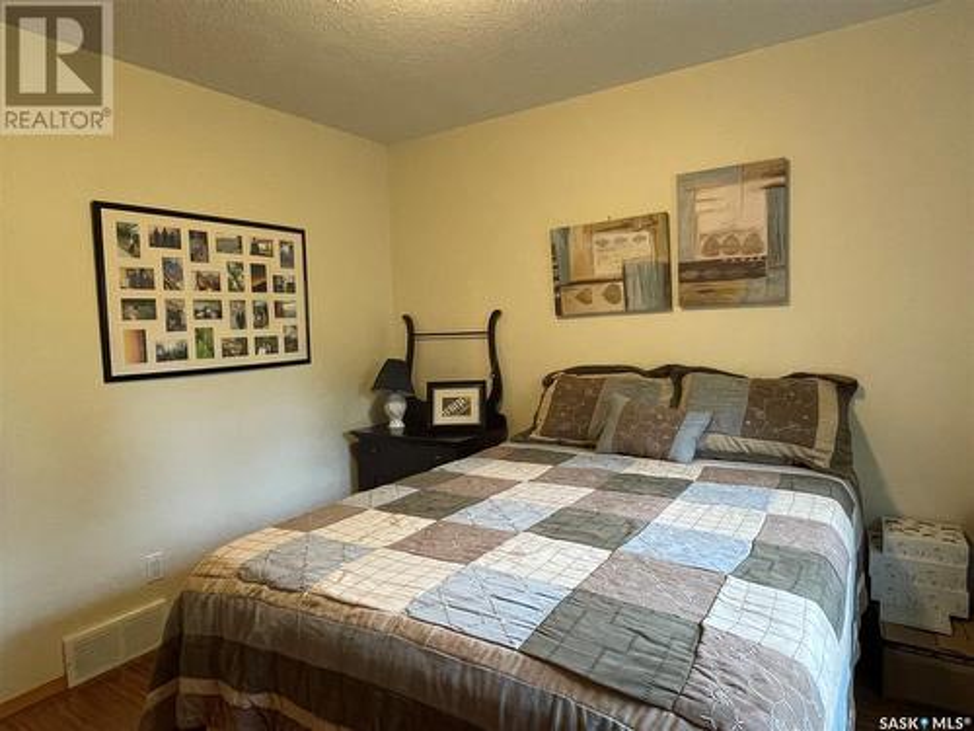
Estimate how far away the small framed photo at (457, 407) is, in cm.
315.2
